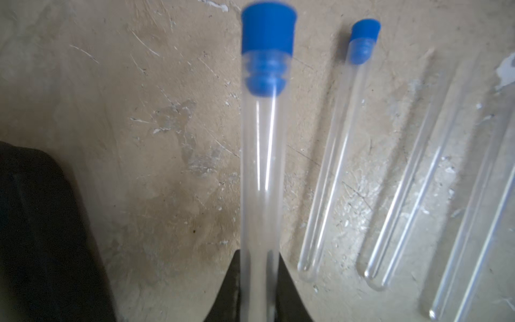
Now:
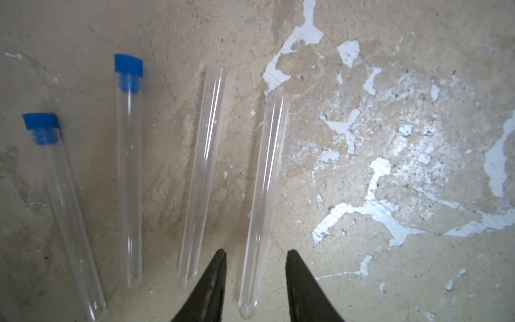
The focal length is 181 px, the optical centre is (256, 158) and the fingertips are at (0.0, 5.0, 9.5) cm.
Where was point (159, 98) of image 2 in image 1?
[376, 74]
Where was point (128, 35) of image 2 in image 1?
[356, 6]
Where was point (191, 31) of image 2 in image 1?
[426, 14]
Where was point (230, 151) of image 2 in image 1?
[445, 142]
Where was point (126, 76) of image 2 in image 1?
[368, 42]
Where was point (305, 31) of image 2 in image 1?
out of view
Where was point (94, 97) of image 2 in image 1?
[301, 62]
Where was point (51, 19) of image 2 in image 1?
out of view
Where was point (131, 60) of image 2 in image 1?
[376, 27]
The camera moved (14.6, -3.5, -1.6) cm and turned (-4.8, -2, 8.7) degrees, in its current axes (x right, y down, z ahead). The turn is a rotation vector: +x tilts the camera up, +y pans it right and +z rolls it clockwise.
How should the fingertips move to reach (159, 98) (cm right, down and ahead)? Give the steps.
Same point in image 1: (376, 74)
Lens distortion: small
Without the rotation = (376, 74) rotated by (4.8, 2, -8.7) degrees = (375, 33)
Shift in x = 375 - 159 = 216 px
Pixels from centre = 375 - 256 = 119 px
Depth = (focal length * move right - pixels from centre * move ahead) / shift = (181 * 14.6 - 119 * (-1.6)) / 216 = (2642.6 - (-190.4)) / 216 = 2833 / 216 = 13.1 cm
Right of the camera ~ -7.1 cm
Down from the camera ~ -4.1 cm
Offset = (right, down, depth) - fingertips = (-7.1, -4.1, 13.1) - (0.0, 5.0, 9.5) = (-7.1, -9.1, 3.6) cm
Between the fingers? no
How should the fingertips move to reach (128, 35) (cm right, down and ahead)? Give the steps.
Same point in image 1: (356, 6)
Lens distortion: small
Without the rotation = (356, 6) rotated by (4.8, 2, -8.7) degrees = (345, -41)
Shift in x = 345 - 128 = 217 px
Pixels from centre = 345 - 256 = 89 px
Depth = (focal length * move right - pixels from centre * move ahead) / shift = (181 * 14.6 - 89 * (-1.6)) / 217 = (2642.6 - (-142.4)) / 217 = 2785 / 217 = 12.8 cm
Right of the camera ~ -9.1 cm
Down from the camera ~ -8.2 cm
Offset = (right, down, depth) - fingertips = (-9.1, -8.2, 12.8) - (0.0, 5.0, 9.5) = (-9.1, -13.2, 3.3) cm
Between the fingers? no
